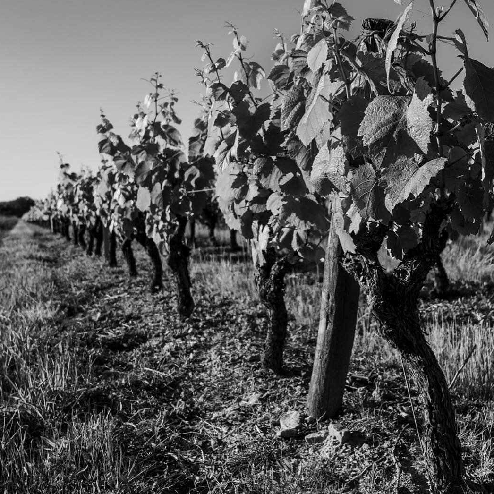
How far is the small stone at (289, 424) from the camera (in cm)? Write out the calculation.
Endpoints: (289, 411), (289, 438)
Actual size ≈ 17.6 cm
Size in pixels = 438 - 411 = 27 px
Focal length ≈ 540 px
Depth = focal length * actual size / size in pixels = 540 * 17.6 / 27 = 352.0 cm
